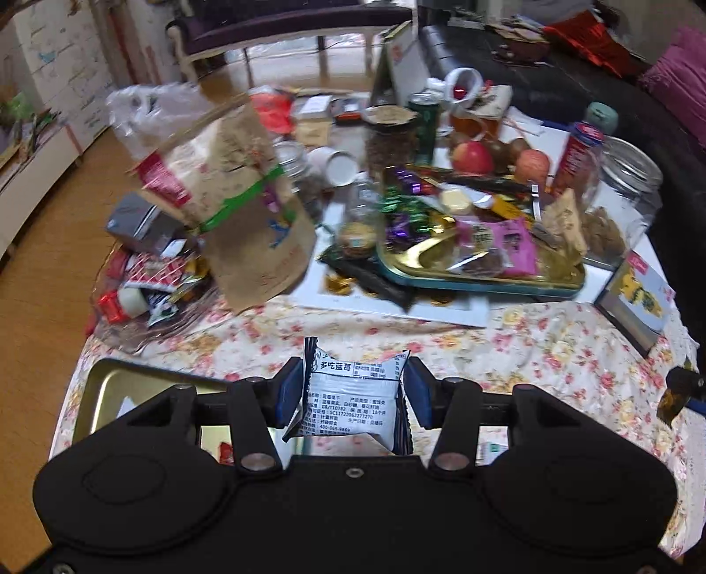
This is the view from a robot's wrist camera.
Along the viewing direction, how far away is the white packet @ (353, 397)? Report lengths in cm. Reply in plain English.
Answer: That's 12.3 centimeters.
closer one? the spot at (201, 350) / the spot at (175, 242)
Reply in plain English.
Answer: The spot at (201, 350) is nearer.
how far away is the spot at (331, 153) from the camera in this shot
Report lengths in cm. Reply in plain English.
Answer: 43.3 centimeters.
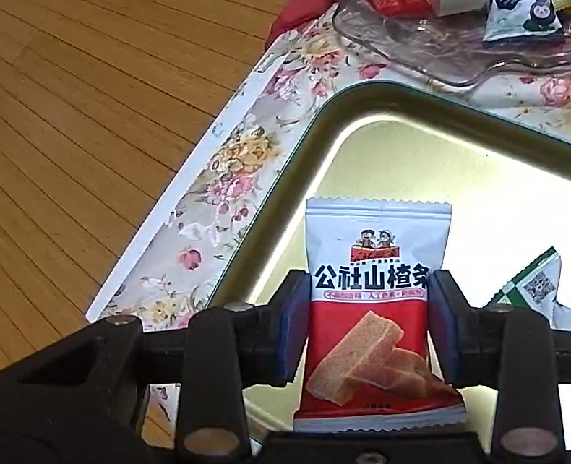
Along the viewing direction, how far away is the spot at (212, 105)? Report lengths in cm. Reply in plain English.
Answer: That's 75.8 centimeters.
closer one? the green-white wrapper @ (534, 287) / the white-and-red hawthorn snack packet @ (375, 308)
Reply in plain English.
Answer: The white-and-red hawthorn snack packet is nearer.
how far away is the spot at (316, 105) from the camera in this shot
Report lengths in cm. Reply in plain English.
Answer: 32.2 centimeters.
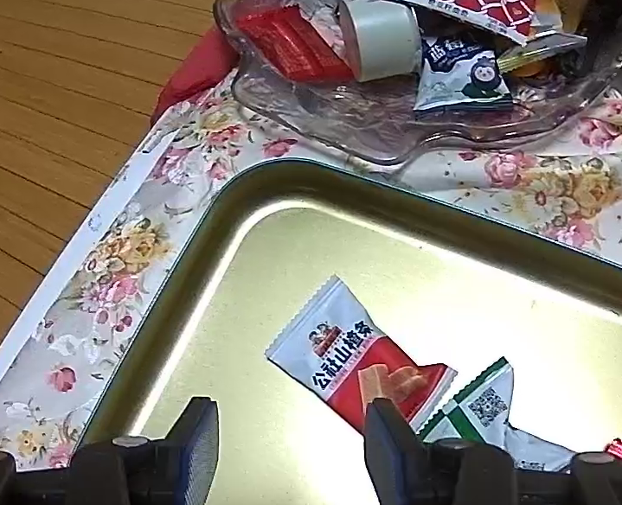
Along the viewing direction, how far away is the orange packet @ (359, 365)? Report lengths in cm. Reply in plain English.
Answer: That's 27.5 centimeters.
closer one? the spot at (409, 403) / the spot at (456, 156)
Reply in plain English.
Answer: The spot at (409, 403) is nearer.
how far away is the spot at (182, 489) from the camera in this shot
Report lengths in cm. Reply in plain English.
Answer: 9.7 centimeters.
